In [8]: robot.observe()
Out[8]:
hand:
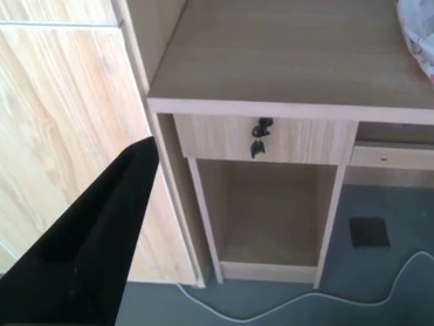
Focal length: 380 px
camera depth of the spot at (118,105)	57.9 cm
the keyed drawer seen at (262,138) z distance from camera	60.3 cm
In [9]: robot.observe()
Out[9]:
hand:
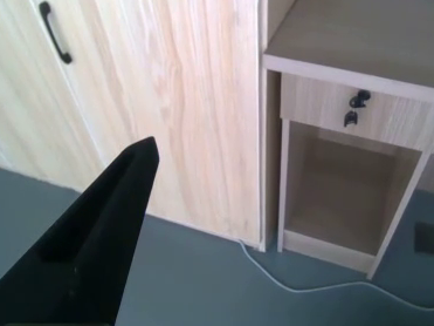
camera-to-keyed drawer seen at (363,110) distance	62.0 cm
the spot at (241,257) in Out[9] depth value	107.9 cm
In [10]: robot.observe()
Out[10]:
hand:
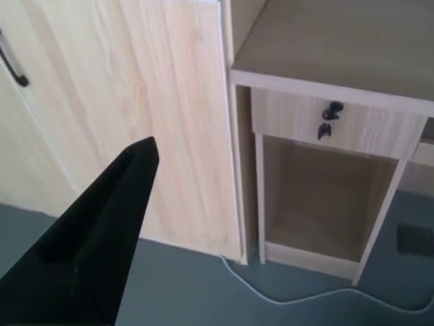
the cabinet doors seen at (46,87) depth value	75.3 cm
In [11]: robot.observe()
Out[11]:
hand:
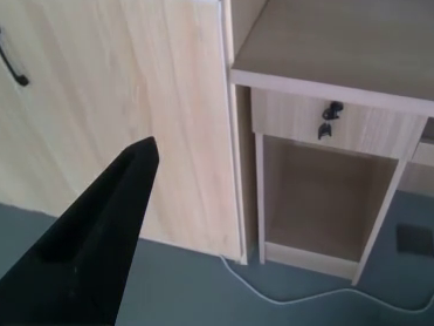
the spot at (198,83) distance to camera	63.4 cm
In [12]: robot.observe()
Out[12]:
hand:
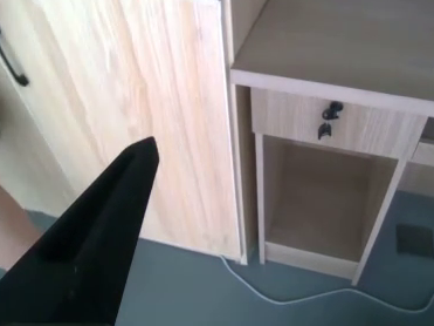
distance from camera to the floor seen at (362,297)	98.0 cm
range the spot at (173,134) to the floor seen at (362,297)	65.7 cm
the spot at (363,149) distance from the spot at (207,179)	32.1 cm
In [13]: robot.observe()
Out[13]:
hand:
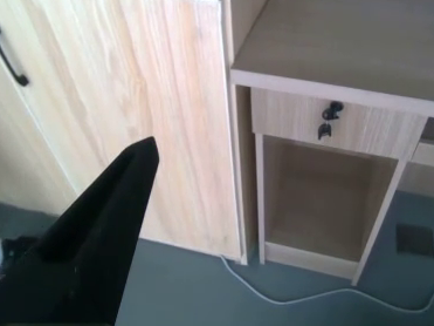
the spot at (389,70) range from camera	57.1 cm
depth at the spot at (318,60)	59.8 cm
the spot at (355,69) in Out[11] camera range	57.7 cm
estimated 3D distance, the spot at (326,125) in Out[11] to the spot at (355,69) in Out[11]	9.6 cm
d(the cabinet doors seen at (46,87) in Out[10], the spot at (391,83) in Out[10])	60.2 cm
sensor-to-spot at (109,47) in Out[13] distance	63.8 cm
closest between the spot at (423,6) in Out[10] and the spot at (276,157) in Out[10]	the spot at (423,6) in Out[10]
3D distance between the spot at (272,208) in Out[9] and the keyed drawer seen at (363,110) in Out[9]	40.8 cm
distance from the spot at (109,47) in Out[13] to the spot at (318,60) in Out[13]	33.1 cm
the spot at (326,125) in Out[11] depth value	60.4 cm
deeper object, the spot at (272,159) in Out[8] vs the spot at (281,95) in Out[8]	the spot at (272,159) in Out[8]
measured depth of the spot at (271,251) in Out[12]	101.2 cm
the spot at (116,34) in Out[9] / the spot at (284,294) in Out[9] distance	73.2 cm
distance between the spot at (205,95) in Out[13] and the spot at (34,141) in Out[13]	45.4 cm
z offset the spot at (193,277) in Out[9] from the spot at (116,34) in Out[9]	35.6 cm
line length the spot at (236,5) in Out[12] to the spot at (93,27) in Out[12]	22.5 cm
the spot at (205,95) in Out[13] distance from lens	64.7 cm
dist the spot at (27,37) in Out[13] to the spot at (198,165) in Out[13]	35.9 cm
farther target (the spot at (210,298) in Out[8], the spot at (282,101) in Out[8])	the spot at (210,298) in Out[8]
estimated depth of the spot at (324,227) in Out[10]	99.4 cm
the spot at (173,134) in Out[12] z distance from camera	73.8 cm
